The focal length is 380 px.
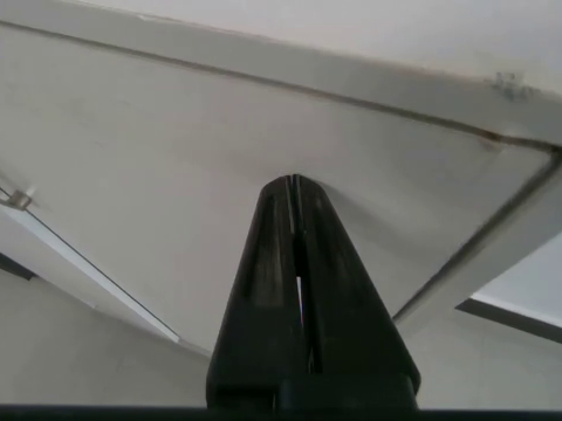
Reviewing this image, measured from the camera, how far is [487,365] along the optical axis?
0.789 metres

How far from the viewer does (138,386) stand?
2.665 feet

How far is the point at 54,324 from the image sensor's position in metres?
0.891

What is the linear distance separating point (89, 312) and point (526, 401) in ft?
3.115

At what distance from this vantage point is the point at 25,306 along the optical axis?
2.998 ft

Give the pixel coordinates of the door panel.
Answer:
(185, 176)

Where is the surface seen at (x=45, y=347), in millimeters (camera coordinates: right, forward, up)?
(-552, 865, -321)

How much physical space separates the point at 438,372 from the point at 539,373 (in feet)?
0.631

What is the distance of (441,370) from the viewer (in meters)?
0.790

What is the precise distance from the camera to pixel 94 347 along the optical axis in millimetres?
849

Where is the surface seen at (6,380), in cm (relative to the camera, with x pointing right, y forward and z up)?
(-62.1, 83.3, -38.5)

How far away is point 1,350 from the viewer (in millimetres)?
866

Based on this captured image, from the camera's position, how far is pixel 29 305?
916 millimetres
